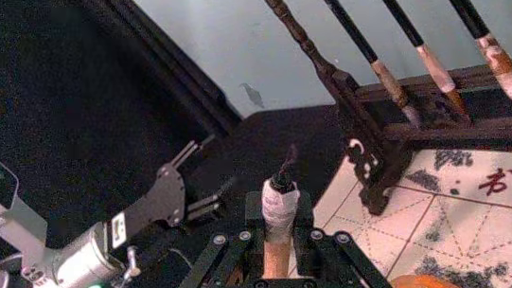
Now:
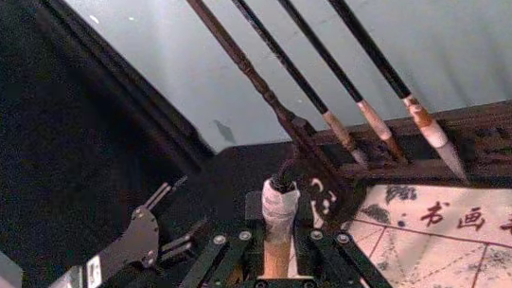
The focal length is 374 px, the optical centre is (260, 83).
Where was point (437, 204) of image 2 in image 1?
[499, 171]
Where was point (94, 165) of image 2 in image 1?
[122, 126]
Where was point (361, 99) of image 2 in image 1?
[421, 42]
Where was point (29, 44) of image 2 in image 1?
[57, 2]
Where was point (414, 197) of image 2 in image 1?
[469, 163]
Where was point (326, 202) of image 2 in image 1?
[367, 165]
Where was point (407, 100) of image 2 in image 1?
[484, 41]
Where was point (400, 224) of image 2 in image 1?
[453, 192]
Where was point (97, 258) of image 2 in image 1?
[121, 214]
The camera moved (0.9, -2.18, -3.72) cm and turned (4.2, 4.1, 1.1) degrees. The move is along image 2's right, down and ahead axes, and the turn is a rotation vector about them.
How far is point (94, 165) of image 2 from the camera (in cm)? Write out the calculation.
In image 1: (122, 126)
Lens distortion: small
Without the rotation = (122, 126) rotated by (-4.2, -4.1, -1.1) degrees = (90, 159)
Disparity in y = 159 - 165 = -6 px, too small to triangulate
Depth: about 88.9 cm
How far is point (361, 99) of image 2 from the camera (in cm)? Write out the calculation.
In image 1: (421, 42)
Lens distortion: small
Without the rotation = (421, 42) rotated by (-4.2, -4.1, -1.1) degrees = (389, 68)
Disparity in y = 68 - 99 = -31 px
Pixels from centre = 68 - 83 = -15 px
Depth = (focal length * move down - pixels from centre * move ahead) / disparity = (374 * (-2.18) - (-15) * (-3.72)) / (-31) = (-815.32 - 55.8) / (-31) = -871.12 / (-31) = 28.1 cm
